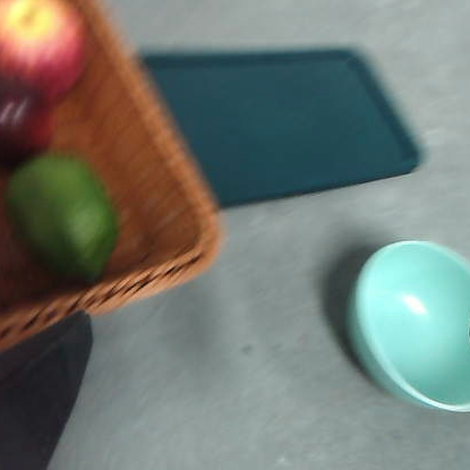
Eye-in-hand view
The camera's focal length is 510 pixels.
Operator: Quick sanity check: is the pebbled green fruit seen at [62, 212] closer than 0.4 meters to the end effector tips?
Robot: Yes
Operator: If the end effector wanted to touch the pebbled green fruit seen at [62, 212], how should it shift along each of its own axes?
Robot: Left: 0.127 meters, down: 0.039 meters, forward: 0.167 meters
